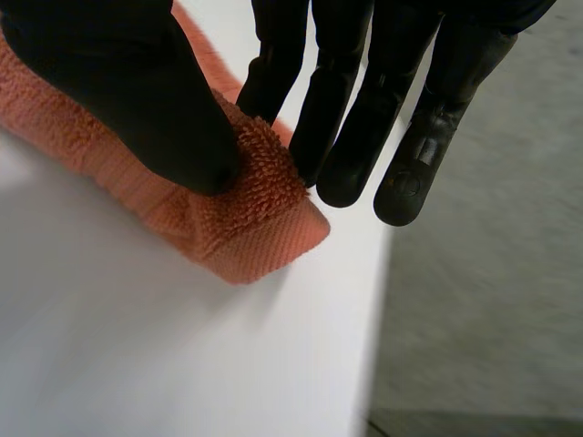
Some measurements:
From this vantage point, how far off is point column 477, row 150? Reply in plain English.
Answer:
From the lens, point column 477, row 150 is about 62.1 cm away.
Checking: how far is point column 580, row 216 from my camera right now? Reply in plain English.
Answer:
Point column 580, row 216 sits 62.7 cm from the camera.
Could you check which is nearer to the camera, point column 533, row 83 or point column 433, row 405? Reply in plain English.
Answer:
Of point column 533, row 83 and point column 433, row 405, the camera is closer to point column 533, row 83.
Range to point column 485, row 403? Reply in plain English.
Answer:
From the lens, point column 485, row 403 is about 97.7 cm away.
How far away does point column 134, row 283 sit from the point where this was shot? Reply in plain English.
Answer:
The camera depth at point column 134, row 283 is 15.2 cm.
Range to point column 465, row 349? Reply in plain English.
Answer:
From the viewpoint of this photo, point column 465, row 349 is 88.8 cm away.
